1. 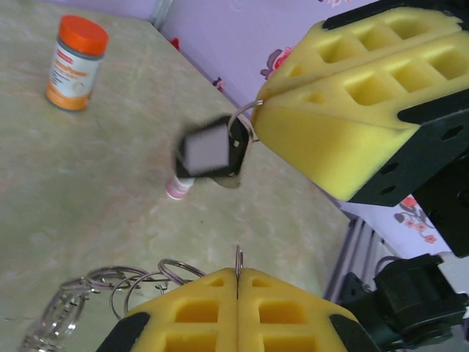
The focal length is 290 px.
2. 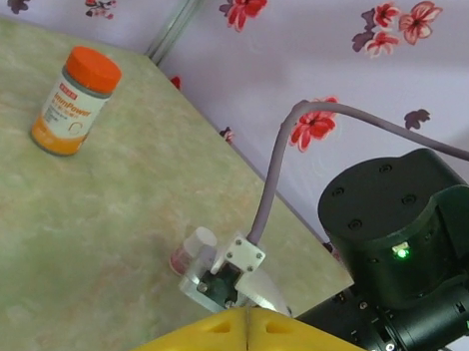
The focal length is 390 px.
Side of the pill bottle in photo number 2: left.
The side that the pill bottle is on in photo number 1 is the left.
